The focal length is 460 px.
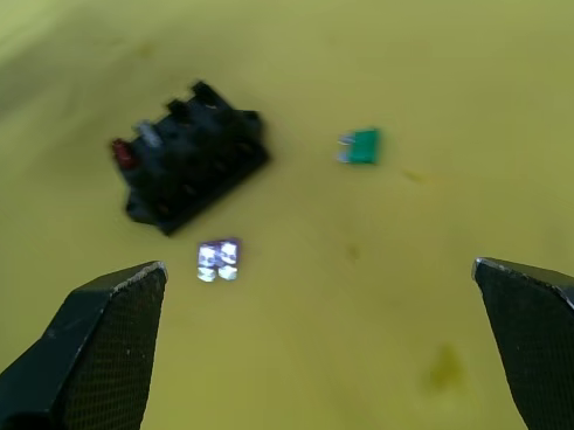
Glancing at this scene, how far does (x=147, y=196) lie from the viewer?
0.672 ft

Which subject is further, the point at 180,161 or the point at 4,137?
the point at 4,137

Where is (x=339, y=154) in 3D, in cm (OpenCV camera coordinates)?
(2.4, -2.7, 21.0)

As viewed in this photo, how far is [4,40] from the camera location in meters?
0.40

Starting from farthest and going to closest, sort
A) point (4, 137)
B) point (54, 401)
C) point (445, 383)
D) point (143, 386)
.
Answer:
point (4, 137) → point (445, 383) → point (143, 386) → point (54, 401)

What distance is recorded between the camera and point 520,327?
85 millimetres

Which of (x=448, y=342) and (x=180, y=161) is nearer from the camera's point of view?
(x=448, y=342)

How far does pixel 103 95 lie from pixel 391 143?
0.20 meters

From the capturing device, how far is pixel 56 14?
0.39m

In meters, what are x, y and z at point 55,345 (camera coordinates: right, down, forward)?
(-0.032, 0.018, 0.062)

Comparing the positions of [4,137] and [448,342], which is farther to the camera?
[4,137]

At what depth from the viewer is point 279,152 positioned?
8.79 inches

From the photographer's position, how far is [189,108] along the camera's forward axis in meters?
0.22

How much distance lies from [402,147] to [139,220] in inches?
5.01

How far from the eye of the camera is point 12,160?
295 millimetres

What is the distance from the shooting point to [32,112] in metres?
0.32

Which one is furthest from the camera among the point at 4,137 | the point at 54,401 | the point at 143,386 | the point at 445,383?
the point at 4,137

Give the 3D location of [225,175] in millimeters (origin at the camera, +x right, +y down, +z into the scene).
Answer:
(-28, -18, 212)

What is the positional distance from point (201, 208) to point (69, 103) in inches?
6.37

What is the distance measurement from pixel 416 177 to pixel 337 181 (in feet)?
0.11

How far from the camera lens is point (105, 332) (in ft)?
0.22

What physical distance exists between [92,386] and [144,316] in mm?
25
